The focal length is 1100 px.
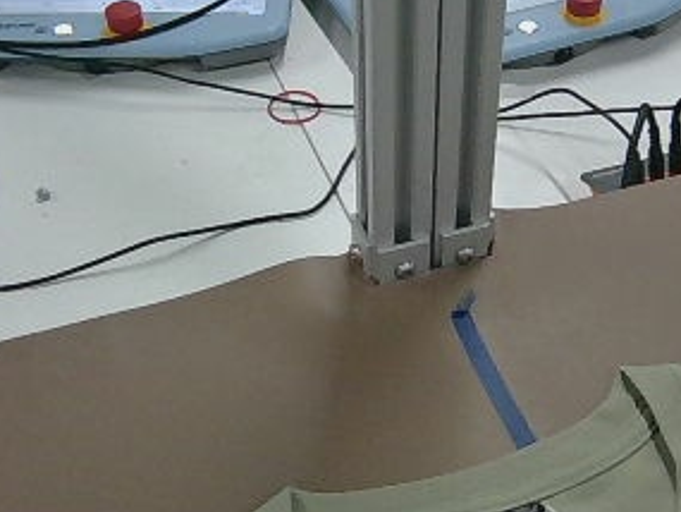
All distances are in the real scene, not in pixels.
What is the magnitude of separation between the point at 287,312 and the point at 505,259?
0.376 feet

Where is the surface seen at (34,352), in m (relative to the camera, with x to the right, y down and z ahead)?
(-0.143, 0.045, 0.529)

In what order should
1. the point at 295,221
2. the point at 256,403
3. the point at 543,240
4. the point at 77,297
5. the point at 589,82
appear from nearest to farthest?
the point at 256,403 → the point at 543,240 → the point at 77,297 → the point at 295,221 → the point at 589,82

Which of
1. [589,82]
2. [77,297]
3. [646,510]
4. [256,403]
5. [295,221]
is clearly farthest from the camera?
[589,82]

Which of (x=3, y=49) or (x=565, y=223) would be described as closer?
(x=565, y=223)

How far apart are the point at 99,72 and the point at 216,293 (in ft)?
1.30

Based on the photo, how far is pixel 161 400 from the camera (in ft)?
1.66

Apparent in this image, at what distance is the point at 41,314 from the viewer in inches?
27.31

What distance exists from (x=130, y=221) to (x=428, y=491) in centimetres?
36.4

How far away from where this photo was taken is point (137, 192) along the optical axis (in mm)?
780

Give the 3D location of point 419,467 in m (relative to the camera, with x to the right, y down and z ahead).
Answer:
(0.034, 0.090, 0.473)

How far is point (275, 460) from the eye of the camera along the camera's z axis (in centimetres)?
47.9

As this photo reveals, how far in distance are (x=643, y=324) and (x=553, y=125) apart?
1.045 ft

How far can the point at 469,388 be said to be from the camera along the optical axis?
502 millimetres

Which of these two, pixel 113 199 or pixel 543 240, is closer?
pixel 543 240

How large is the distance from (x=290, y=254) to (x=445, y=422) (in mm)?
263

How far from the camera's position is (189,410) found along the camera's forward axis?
19.72 inches

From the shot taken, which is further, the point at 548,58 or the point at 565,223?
the point at 548,58

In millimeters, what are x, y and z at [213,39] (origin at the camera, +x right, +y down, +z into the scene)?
(-100, -171, 873)

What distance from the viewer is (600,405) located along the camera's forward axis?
19.40 inches

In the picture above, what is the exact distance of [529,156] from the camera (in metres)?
0.79

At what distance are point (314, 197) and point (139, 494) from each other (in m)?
0.34

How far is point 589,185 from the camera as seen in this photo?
0.74 meters
